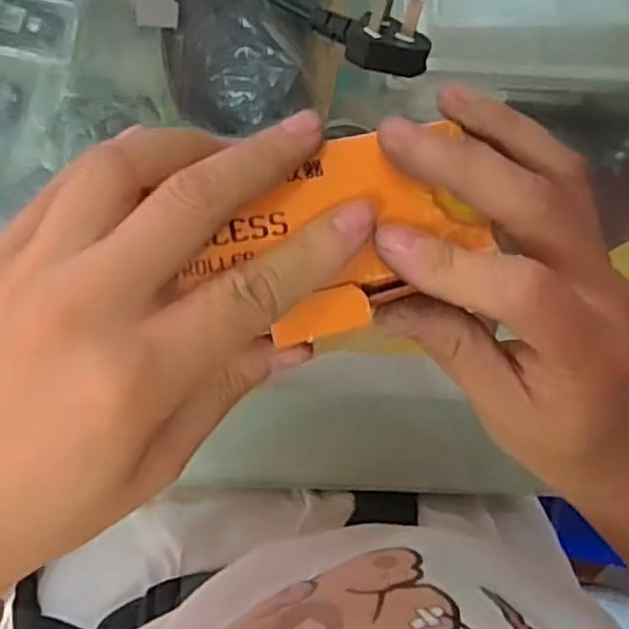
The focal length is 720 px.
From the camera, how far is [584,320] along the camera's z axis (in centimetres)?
19.3

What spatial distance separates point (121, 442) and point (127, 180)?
2.62 inches

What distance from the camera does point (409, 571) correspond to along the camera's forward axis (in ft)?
0.84

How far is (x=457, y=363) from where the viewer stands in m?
0.22

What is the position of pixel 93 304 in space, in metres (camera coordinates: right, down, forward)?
(-0.053, -0.003, 0.172)

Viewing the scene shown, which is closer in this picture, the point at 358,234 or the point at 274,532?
the point at 358,234

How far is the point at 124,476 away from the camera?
18.1 cm

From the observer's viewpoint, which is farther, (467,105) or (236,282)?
(467,105)

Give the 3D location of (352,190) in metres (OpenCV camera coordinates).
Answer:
(0.011, -0.036, 0.205)

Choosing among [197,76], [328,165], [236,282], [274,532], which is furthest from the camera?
[197,76]

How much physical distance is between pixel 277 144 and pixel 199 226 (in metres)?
0.03

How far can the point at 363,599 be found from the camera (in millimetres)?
241

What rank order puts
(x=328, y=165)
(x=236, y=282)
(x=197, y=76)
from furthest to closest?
(x=197, y=76) > (x=328, y=165) > (x=236, y=282)

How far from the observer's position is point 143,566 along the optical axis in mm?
346

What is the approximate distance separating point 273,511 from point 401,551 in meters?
0.10

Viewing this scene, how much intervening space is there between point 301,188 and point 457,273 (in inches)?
1.98

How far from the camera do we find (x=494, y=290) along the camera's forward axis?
0.19 metres

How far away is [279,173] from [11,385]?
3.41 inches

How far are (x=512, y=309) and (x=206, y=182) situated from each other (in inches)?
3.35

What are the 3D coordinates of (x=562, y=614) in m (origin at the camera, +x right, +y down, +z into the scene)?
(0.109, 0.131, 0.325)

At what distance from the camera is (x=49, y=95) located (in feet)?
1.97

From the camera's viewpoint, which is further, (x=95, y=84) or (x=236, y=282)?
(x=95, y=84)

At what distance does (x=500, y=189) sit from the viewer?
0.646 feet
